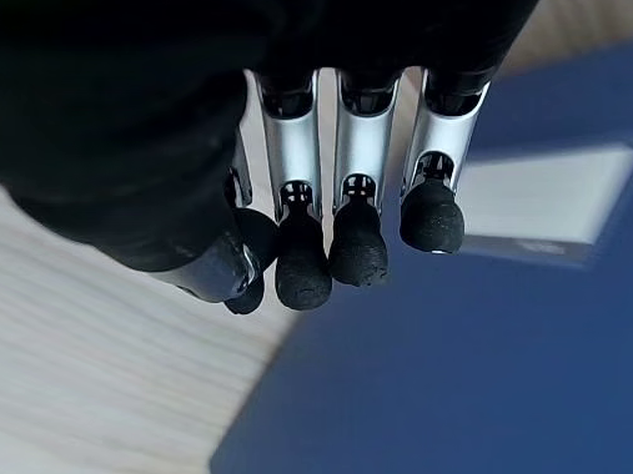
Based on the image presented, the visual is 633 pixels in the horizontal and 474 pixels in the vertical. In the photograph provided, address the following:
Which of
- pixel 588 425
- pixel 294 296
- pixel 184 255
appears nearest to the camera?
pixel 184 255

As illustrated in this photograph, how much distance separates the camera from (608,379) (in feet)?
0.516

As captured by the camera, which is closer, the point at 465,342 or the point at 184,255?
the point at 184,255

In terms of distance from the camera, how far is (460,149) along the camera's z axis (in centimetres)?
12.4

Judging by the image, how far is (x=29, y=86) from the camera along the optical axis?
0.038m

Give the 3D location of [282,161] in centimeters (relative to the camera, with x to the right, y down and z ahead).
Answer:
(-1.1, -2.4, 12.9)

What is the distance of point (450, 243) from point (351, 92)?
5.2cm

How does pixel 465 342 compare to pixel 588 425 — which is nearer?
pixel 588 425

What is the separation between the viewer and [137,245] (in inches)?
2.43

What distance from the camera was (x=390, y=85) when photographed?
11.6 cm

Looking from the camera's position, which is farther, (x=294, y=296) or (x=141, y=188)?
(x=294, y=296)

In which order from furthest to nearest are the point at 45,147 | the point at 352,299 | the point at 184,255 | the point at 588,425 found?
the point at 352,299 > the point at 588,425 > the point at 184,255 > the point at 45,147

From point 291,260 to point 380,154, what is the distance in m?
0.047

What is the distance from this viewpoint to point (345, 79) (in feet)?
0.380

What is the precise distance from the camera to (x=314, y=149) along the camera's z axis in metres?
0.132

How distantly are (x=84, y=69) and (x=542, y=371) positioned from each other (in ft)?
0.642

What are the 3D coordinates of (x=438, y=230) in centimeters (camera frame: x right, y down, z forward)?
(3.5, -0.2, 11.7)

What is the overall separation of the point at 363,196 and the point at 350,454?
0.495 feet

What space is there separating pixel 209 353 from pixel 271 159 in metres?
0.168

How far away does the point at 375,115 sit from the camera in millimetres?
118

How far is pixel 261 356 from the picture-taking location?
0.277 m

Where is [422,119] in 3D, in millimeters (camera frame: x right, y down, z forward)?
(31, -34, 122)
